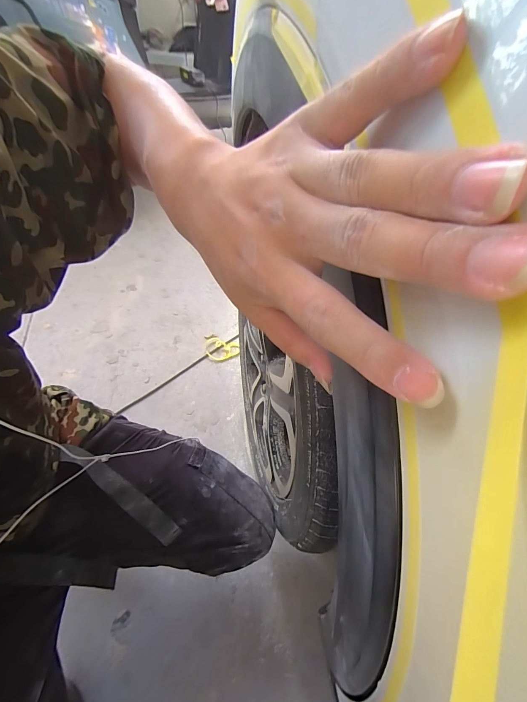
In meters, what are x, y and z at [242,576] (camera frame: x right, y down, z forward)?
(-0.047, 0.531, 0.650)

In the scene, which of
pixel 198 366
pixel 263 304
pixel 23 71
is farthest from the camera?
pixel 198 366

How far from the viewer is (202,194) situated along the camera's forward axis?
0.568ft

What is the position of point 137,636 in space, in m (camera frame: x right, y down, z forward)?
(-0.256, 0.594, 0.580)

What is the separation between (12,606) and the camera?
1.092ft

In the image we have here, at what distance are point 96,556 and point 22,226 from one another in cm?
43.7

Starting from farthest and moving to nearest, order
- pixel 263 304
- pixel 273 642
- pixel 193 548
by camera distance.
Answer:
pixel 273 642 > pixel 193 548 > pixel 263 304

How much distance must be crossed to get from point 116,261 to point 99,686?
4.268ft

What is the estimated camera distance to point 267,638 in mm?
577

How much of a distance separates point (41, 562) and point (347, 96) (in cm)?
54.5

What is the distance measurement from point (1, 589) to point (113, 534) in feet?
0.401

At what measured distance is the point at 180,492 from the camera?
48.5cm

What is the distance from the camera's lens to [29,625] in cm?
32.4

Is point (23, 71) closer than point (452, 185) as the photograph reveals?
No

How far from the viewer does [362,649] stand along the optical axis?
0.600ft

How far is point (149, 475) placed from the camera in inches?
18.99

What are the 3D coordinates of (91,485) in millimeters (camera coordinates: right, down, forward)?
(-243, 198, 429)

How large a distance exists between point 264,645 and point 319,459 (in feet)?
1.833

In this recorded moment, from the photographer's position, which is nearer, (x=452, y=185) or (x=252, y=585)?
(x=452, y=185)

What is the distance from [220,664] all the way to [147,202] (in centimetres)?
168.1

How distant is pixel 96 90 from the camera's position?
0.266 metres

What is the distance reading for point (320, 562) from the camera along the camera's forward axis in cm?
64.4

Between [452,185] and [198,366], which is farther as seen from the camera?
[198,366]
